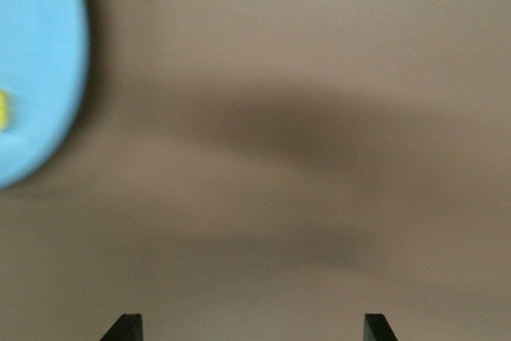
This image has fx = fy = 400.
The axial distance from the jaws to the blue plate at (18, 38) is 6 cm.
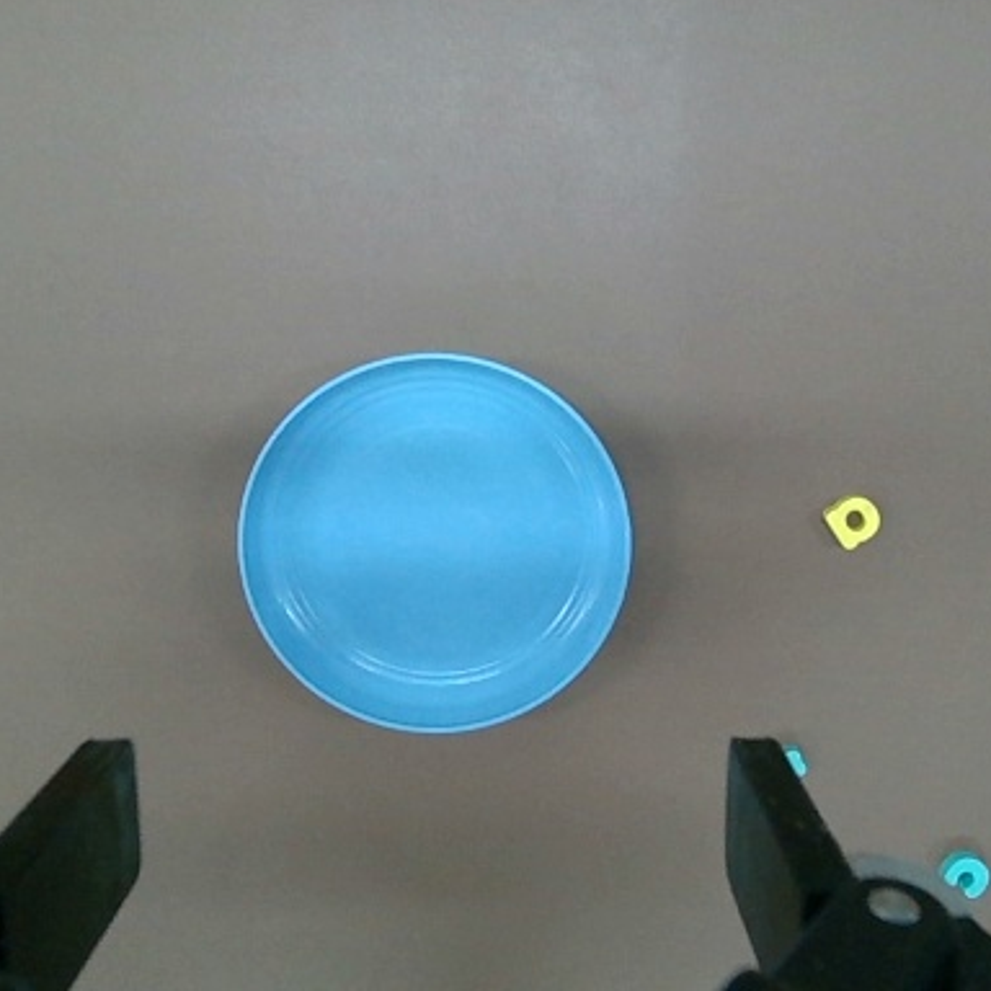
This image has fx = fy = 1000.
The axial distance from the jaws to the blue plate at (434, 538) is 36 cm.
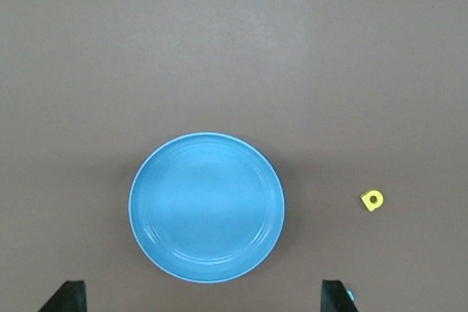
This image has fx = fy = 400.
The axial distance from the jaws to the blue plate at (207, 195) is 36 cm.
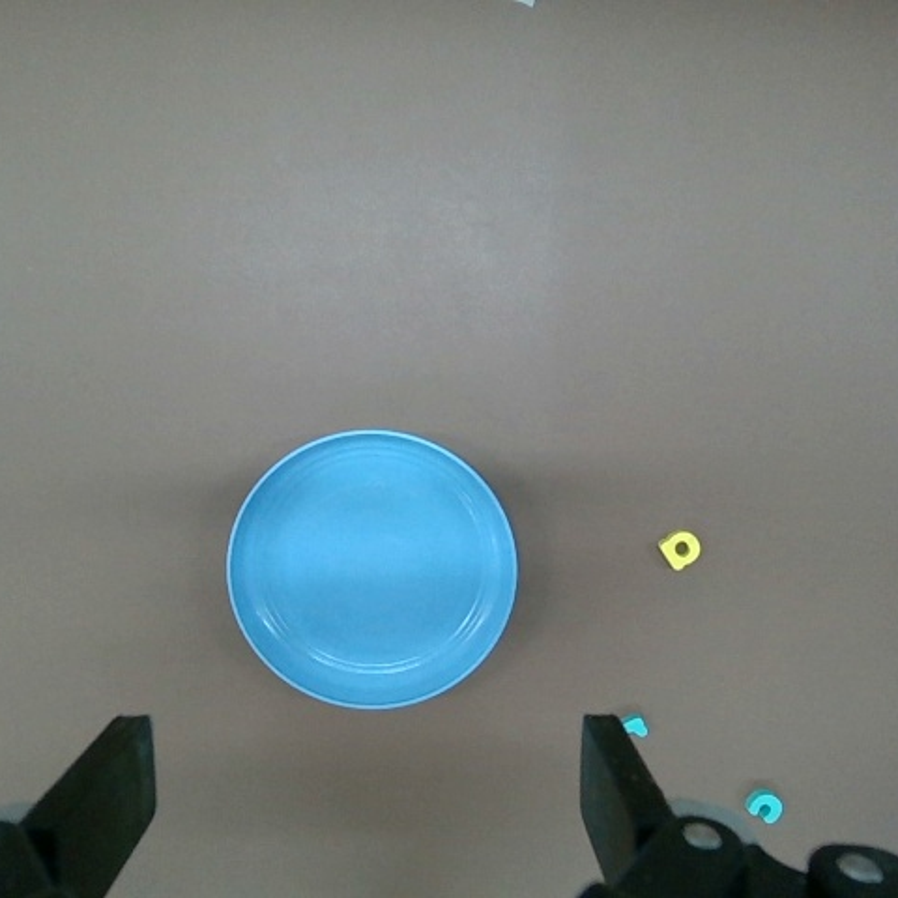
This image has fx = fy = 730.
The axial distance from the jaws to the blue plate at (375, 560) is 35 cm.
